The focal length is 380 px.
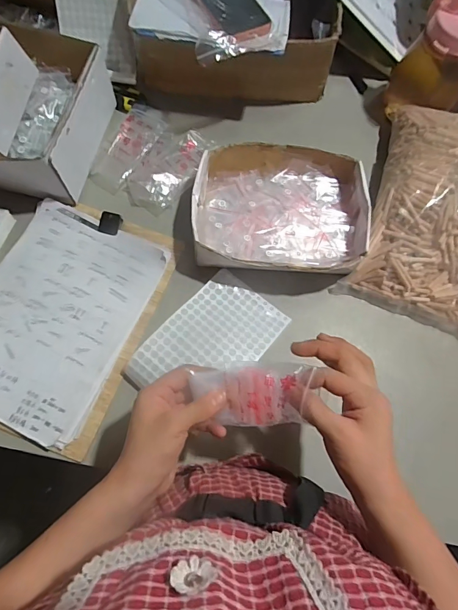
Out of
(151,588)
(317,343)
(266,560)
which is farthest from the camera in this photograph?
(317,343)

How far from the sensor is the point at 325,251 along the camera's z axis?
543 millimetres

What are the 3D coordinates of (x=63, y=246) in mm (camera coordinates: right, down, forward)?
(-237, -84, 546)

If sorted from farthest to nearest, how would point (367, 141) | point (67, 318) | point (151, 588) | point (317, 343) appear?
point (367, 141) > point (67, 318) > point (317, 343) > point (151, 588)

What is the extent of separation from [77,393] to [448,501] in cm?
49.0

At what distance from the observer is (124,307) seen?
20.53 inches

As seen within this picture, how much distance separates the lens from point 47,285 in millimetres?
531

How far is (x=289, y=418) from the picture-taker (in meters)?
0.35

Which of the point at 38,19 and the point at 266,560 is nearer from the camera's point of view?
the point at 266,560

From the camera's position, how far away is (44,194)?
53.7 cm

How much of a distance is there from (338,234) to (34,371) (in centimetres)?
45.8

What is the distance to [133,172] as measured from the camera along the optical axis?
1.898 feet

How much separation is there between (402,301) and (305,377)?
0.869ft

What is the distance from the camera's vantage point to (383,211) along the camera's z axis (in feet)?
1.79

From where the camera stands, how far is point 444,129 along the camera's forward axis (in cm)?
55.2

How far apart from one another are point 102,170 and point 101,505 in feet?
1.54

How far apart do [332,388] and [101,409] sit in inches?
11.72

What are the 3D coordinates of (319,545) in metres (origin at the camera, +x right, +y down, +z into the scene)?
(0.058, 0.154, 0.244)

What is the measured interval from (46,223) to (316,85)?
1.596 feet

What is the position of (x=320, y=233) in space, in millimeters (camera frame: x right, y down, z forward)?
(132, -103, 552)

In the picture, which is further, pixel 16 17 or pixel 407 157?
pixel 16 17

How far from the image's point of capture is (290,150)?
0.57 metres

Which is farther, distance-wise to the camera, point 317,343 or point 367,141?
point 367,141
